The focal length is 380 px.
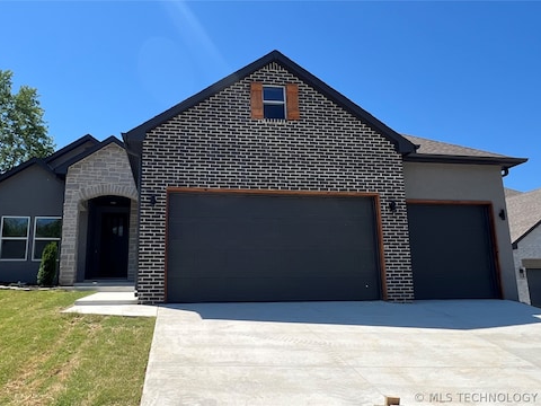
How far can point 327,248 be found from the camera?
9741mm

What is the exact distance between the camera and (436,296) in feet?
35.1

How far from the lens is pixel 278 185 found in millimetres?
9587

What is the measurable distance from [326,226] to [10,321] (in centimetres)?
707

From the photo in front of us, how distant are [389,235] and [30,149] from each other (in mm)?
31258

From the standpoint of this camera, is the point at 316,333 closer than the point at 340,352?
No

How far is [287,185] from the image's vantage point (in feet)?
31.6

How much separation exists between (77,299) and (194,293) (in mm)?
2759

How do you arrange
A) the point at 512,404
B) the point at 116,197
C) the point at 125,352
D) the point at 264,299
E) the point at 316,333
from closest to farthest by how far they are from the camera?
the point at 512,404 < the point at 125,352 < the point at 316,333 < the point at 264,299 < the point at 116,197

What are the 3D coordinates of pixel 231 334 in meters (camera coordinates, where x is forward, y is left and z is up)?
(6.11, 0.63, -2.09)

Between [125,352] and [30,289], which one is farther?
[30,289]

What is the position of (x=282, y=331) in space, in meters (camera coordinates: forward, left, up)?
(6.48, -0.19, -2.14)

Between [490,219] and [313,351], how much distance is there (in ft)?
27.0

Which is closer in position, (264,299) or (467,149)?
(264,299)

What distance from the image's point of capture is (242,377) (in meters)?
4.38

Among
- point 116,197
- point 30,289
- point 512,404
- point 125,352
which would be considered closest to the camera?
point 512,404

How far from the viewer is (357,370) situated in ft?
15.7

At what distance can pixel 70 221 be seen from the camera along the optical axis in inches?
499

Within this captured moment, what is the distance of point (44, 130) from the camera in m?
31.5

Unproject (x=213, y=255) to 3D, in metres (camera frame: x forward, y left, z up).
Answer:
(9.02, 1.36, -1.24)

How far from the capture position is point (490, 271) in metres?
11.2

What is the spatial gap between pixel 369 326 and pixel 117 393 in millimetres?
4640

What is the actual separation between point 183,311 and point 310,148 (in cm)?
512
